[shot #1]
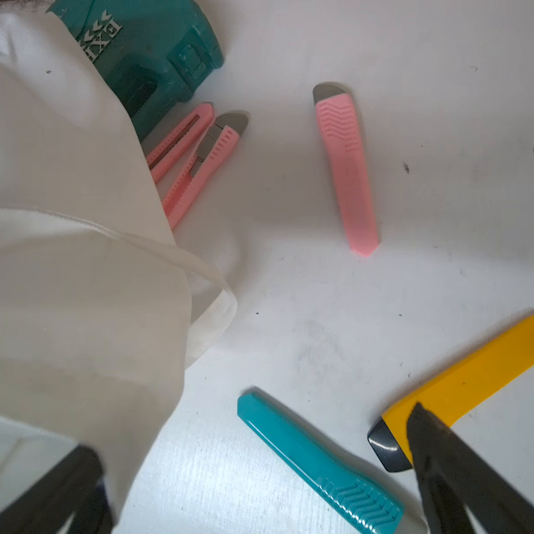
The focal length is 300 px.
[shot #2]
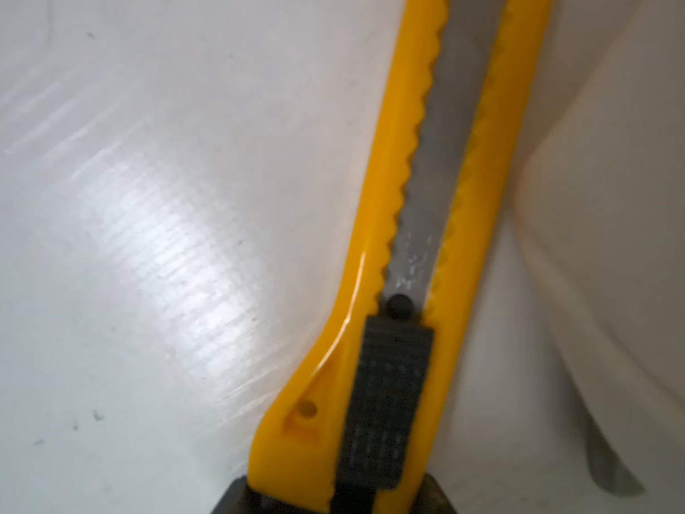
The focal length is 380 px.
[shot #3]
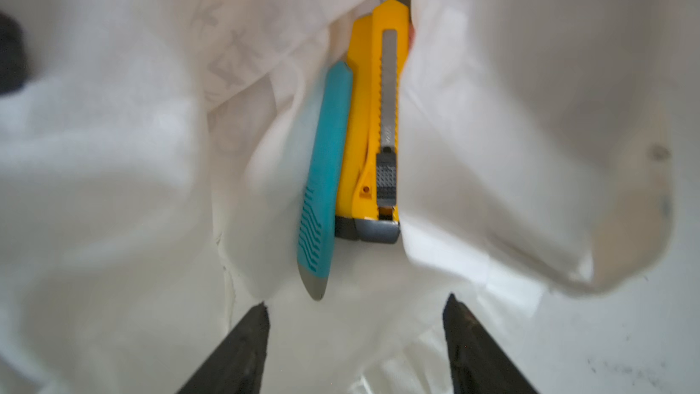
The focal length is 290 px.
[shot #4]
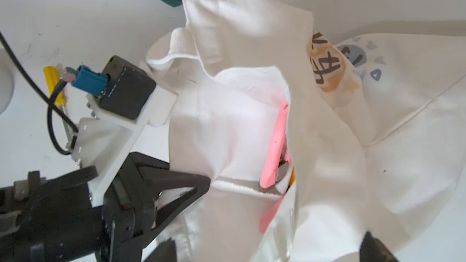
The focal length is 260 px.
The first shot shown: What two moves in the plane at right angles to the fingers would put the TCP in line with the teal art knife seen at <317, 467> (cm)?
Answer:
right: 3.9 / down: 14.8
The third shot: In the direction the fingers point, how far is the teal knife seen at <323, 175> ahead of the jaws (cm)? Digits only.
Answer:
10.0
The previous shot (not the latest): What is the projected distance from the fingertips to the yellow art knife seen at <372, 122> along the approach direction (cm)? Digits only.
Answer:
11.6
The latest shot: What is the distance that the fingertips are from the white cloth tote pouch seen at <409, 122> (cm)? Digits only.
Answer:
21.5
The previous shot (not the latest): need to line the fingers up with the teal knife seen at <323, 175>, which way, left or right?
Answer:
left
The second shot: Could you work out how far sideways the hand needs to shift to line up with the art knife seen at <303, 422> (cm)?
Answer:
left: 0.5
